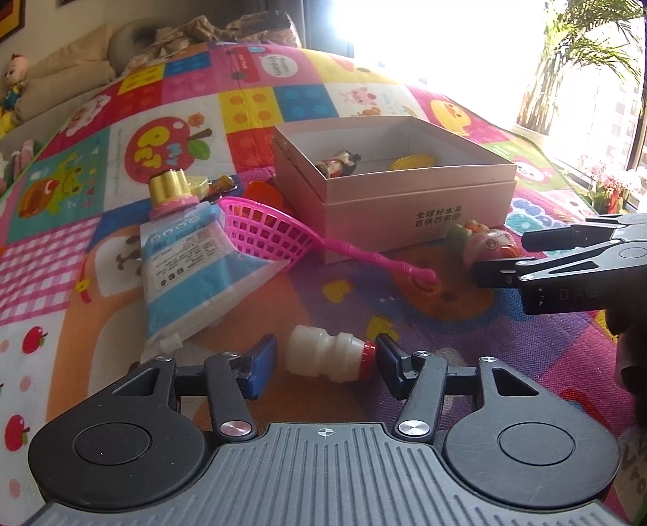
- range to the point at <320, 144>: 358 millimeters.
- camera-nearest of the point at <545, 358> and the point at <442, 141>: The point at <545, 358>.
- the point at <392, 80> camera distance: 558 millimeters.
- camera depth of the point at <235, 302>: 174 millimeters.
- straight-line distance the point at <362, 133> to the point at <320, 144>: 60 millimeters.
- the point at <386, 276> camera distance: 219 millimeters.
